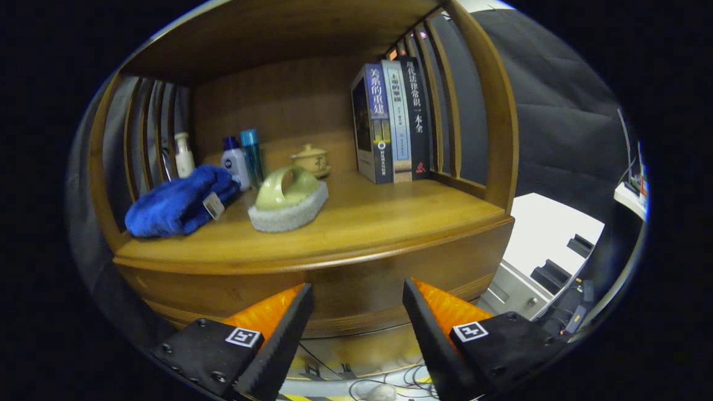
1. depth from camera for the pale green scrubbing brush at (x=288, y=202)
195 mm
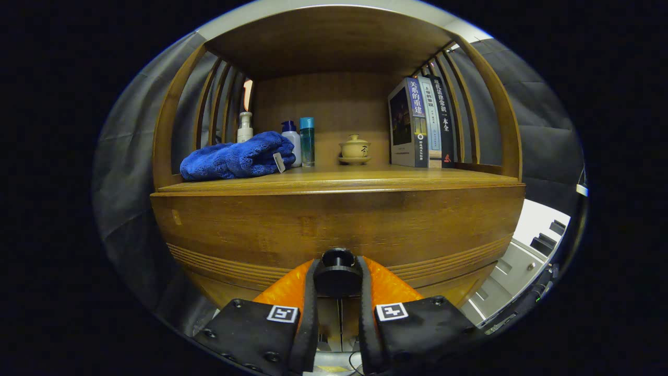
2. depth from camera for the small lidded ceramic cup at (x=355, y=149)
416 mm
